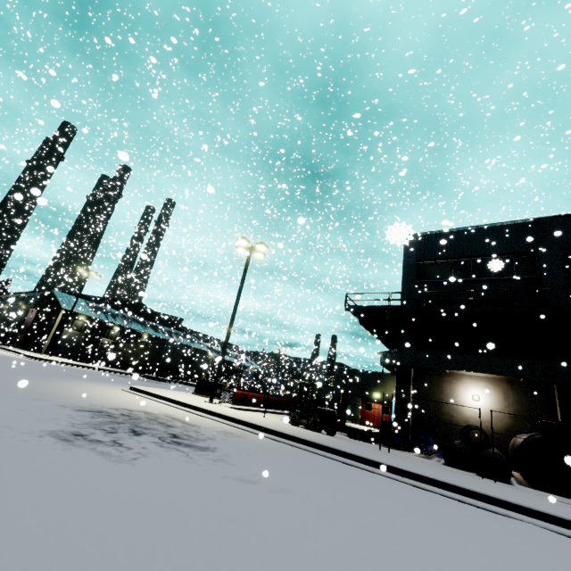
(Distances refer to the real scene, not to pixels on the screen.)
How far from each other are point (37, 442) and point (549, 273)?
2372 cm

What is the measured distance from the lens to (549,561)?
435 cm

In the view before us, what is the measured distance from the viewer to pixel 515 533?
17.6 ft

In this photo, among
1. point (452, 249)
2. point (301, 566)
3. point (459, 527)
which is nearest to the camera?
point (301, 566)

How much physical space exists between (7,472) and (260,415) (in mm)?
14068

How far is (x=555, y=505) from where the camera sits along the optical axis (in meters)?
7.32

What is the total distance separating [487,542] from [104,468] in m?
6.18

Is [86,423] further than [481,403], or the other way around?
[481,403]

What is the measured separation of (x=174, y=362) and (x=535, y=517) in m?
34.0

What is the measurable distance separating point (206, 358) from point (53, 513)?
37657 mm

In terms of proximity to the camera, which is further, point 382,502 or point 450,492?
point 450,492

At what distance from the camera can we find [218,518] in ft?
11.6

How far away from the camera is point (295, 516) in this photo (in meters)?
4.05

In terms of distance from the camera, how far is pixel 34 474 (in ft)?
12.1

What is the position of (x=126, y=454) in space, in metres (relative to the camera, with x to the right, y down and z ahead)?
(-2.90, 3.08, 5.20)

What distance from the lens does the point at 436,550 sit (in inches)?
154

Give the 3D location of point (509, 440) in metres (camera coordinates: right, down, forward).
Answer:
(12.05, 8.31, 15.34)

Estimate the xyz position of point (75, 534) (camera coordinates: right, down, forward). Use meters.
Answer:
(-1.95, 2.32, 2.66)

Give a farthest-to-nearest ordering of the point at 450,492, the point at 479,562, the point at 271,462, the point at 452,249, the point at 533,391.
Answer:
the point at 452,249
the point at 533,391
the point at 450,492
the point at 271,462
the point at 479,562

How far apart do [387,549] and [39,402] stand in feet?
31.0

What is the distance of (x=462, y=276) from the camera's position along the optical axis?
19938 millimetres

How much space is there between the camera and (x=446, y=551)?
3.92 meters

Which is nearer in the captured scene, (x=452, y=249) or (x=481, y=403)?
(x=481, y=403)
